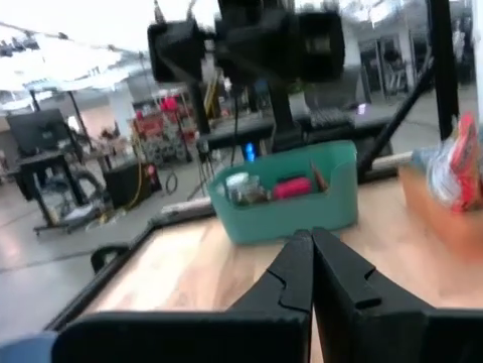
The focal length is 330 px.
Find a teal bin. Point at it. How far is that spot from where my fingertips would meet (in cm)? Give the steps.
Where the fingertips would meet: at (309, 242), depth ~ 11.0 cm
Teal bin: at (261, 222), depth ~ 55.9 cm
Ahead = object depth - fingertip depth = 55.9 - 11.0 = 44.9 cm
Right of the fingertips ~ -4.0 cm
Down from the fingertips ~ 4.5 cm
Total distance = sqrt(ahead**2 + right**2 + down**2) = sqrt(44.9**2 + (-4.0)**2 + 4.5**2) = 45.3 cm
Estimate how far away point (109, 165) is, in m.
4.848
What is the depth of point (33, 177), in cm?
425.1
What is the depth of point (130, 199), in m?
4.775
